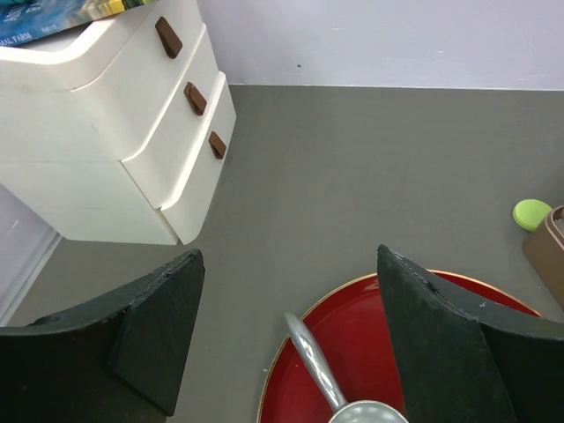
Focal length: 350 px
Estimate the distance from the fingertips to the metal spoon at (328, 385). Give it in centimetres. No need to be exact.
19 centimetres
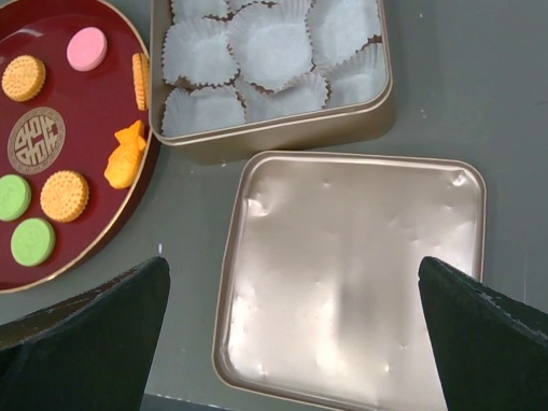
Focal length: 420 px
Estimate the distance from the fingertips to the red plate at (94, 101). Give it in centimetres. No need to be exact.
35 centimetres
